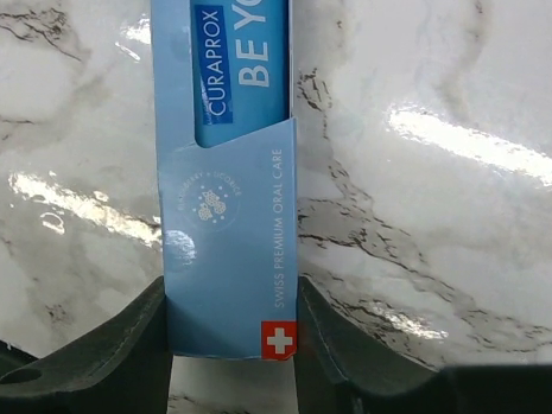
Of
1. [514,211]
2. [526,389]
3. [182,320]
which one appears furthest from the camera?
[514,211]

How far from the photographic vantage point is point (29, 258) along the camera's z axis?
0.527ft

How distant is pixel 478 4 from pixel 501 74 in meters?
0.022

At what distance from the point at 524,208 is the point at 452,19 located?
6.2cm

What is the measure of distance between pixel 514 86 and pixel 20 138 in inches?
6.36

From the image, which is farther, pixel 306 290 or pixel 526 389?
pixel 306 290

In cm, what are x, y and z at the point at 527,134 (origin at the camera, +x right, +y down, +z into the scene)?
(7.6, -2.2, 14.5)

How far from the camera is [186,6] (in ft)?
0.391

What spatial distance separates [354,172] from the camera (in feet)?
0.493

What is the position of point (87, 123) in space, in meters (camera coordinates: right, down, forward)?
(-0.064, -0.028, 0.156)

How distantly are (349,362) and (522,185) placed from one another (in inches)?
3.82

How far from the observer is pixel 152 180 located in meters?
0.155

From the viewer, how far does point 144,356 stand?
95mm

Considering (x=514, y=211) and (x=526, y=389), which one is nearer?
(x=526, y=389)

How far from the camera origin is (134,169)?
0.156 meters

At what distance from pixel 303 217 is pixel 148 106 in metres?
0.063

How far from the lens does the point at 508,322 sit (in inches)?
5.88

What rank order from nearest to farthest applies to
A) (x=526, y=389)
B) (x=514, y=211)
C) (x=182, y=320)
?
(x=526, y=389)
(x=182, y=320)
(x=514, y=211)

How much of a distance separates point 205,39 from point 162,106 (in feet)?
0.067

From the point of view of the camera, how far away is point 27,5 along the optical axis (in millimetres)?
155

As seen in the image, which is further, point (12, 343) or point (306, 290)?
point (12, 343)

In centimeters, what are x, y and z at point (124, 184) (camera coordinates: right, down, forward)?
(-5.2, -0.8, 15.6)

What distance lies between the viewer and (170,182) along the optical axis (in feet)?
0.402
